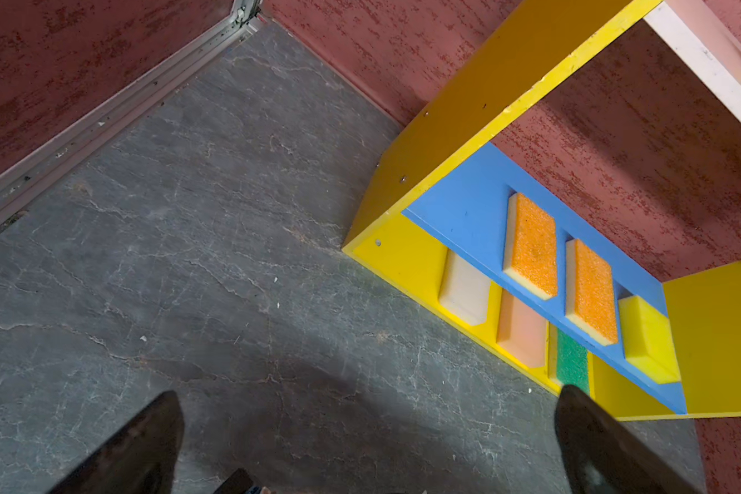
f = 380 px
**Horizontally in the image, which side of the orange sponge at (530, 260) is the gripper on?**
left

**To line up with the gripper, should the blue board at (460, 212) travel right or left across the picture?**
left

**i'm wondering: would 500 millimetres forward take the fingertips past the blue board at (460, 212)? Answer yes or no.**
yes

